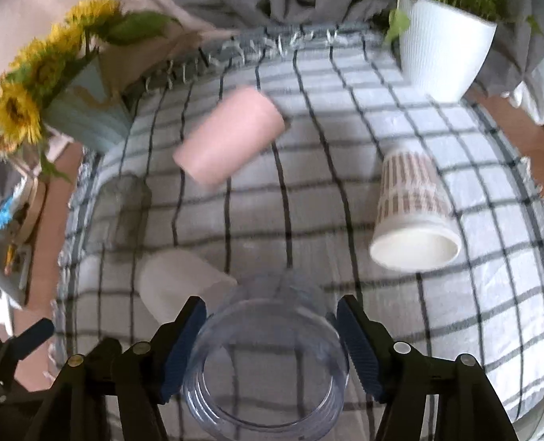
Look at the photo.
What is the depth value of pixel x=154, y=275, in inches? 6.7in
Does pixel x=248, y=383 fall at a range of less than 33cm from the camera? yes
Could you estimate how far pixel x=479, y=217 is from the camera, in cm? 18.8cm
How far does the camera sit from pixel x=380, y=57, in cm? 31.9cm
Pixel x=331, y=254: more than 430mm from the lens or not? no
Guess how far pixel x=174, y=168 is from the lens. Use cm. 29.3cm
